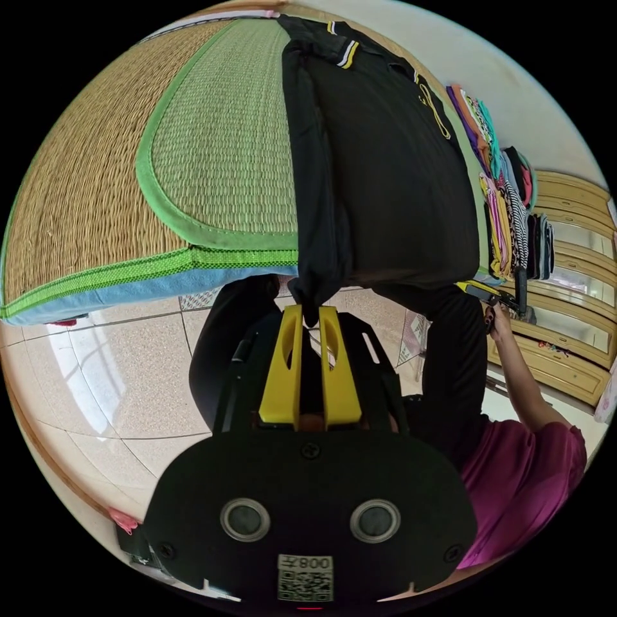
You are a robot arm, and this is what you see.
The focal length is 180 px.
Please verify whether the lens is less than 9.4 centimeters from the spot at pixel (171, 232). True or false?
False.
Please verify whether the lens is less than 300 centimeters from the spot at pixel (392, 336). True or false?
True.
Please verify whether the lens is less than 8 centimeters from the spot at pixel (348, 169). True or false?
False.
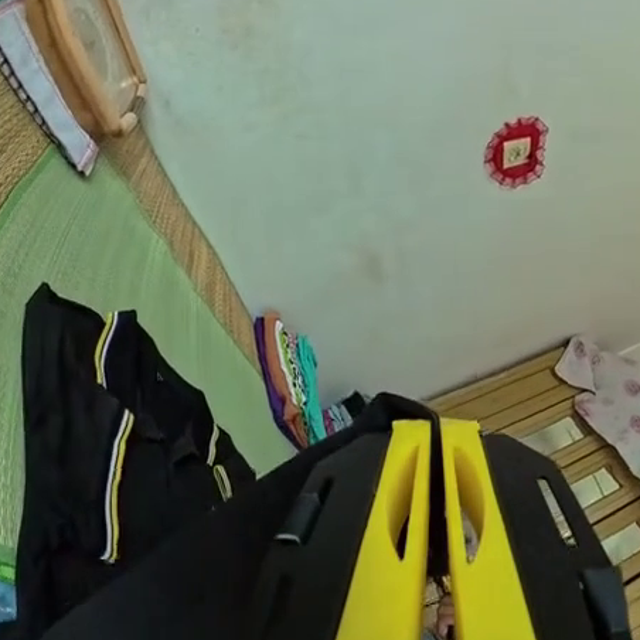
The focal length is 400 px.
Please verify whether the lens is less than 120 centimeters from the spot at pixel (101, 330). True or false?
True.
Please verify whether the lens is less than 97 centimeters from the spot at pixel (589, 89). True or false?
False.
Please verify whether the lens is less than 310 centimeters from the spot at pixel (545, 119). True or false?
True.
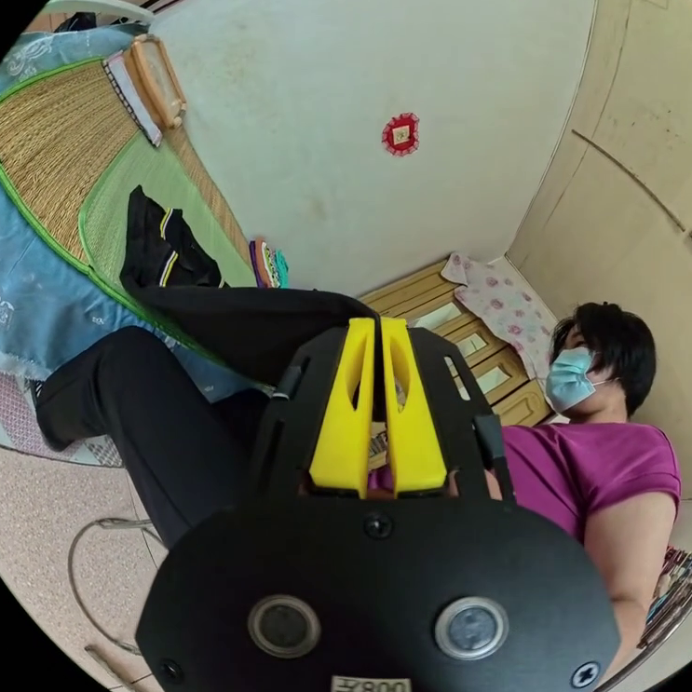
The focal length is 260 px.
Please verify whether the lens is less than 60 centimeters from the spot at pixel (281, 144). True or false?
False.
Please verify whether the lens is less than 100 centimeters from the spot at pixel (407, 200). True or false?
False.
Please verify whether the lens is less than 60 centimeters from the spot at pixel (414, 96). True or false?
False.
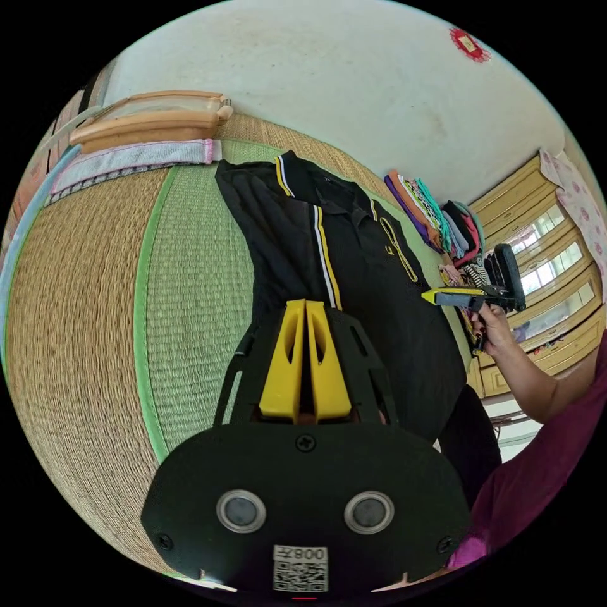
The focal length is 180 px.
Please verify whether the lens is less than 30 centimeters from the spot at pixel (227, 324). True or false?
True.
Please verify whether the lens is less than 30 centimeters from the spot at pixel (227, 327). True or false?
True.
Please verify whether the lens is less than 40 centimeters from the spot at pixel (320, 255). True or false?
True.
